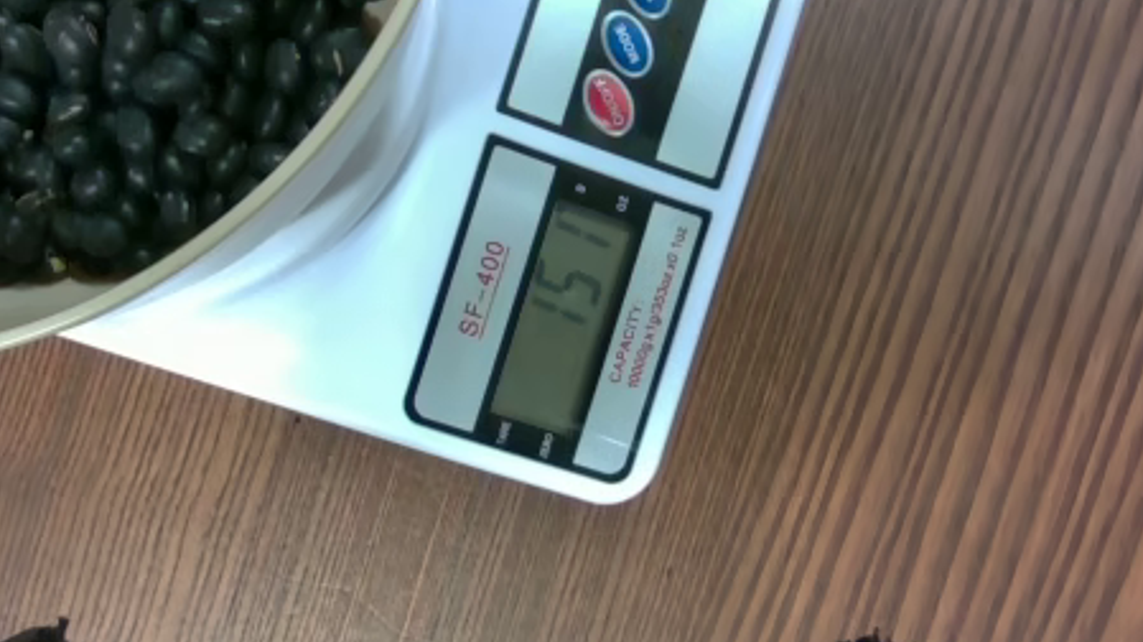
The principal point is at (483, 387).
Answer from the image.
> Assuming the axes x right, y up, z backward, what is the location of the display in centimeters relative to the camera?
(1.8, 1.2, -19.1)
